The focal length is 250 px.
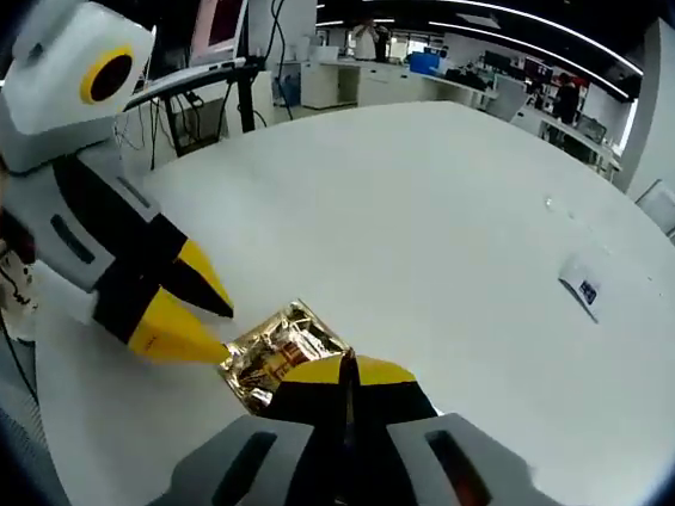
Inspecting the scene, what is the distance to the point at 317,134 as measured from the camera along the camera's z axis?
0.37 metres

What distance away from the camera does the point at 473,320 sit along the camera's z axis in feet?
0.47

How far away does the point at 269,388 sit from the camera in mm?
114

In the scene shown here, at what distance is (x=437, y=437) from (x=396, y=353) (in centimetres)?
7.8

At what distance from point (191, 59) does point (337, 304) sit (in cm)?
74.8

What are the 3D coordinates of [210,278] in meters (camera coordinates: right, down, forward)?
(-0.070, 0.014, 0.128)

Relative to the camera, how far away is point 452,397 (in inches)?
4.24

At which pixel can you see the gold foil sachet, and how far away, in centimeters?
(276, 347), 13.1 centimeters

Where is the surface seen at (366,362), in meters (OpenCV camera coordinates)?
(0.012, 0.047, 0.100)

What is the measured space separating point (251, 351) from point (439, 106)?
800mm

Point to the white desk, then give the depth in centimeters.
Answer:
(449,234), 20.2 centimeters

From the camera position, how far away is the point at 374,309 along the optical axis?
15.0cm

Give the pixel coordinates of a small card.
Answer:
(581, 284)

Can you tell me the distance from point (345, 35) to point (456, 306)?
556.9 centimetres

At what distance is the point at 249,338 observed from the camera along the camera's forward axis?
13.4 cm

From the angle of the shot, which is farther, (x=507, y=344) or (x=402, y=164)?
(x=402, y=164)

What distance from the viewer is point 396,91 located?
6.829 feet

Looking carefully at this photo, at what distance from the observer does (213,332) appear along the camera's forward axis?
0.14 metres

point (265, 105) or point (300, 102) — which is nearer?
point (265, 105)

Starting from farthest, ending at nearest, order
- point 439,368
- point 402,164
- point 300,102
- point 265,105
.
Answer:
point 300,102 → point 265,105 → point 402,164 → point 439,368
